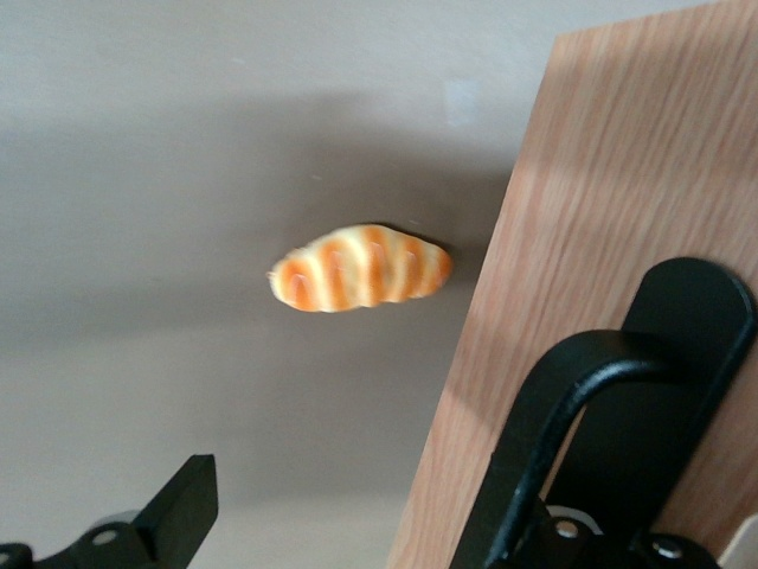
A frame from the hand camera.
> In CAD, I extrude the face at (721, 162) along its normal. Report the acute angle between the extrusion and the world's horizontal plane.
6°
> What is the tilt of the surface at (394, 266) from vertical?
73°
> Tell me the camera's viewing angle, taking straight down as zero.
25°
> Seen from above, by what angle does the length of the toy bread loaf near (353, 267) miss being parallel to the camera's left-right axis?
2°
